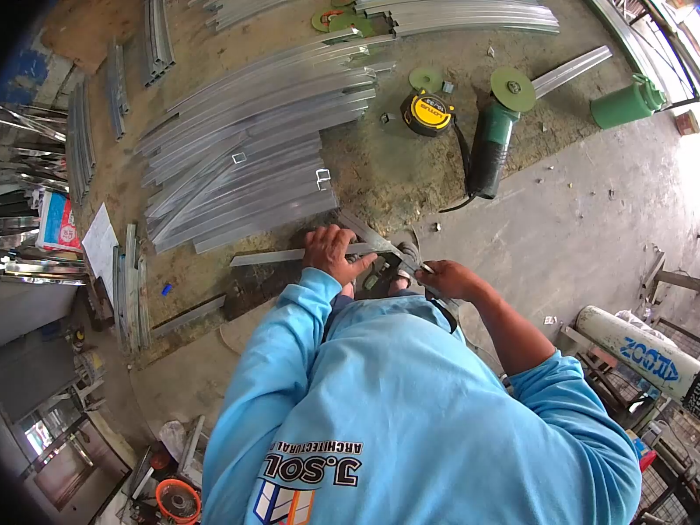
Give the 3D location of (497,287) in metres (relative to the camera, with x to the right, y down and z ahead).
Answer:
(0.765, 0.133, 1.251)

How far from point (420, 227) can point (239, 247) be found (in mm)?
895

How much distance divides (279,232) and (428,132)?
1.166ft

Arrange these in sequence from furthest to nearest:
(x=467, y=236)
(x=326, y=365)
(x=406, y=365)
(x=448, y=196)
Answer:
(x=467, y=236) > (x=448, y=196) > (x=326, y=365) > (x=406, y=365)

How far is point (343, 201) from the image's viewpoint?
52.1 cm

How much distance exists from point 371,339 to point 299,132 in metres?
0.41

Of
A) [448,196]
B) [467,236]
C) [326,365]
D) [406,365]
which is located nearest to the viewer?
[406,365]

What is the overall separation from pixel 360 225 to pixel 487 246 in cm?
95.5

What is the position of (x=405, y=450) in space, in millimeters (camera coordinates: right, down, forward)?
(45, 163, 187)

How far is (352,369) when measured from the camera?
29.7 cm

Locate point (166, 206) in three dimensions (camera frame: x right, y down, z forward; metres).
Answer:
(-0.442, -0.130, 0.524)

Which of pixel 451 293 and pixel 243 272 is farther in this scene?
pixel 243 272

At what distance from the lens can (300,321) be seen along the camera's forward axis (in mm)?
412

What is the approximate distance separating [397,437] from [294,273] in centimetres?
40.9

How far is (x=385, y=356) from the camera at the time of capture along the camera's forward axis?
0.31 meters

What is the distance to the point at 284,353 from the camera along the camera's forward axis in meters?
0.36

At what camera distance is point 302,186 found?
1.653 feet

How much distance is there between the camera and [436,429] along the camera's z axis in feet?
0.67

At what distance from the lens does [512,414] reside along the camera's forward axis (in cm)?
19.4

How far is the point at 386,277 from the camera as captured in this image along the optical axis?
3.904 ft

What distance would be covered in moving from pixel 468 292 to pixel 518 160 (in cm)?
32.2

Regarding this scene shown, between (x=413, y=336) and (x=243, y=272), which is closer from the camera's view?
(x=413, y=336)

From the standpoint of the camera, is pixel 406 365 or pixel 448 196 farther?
pixel 448 196
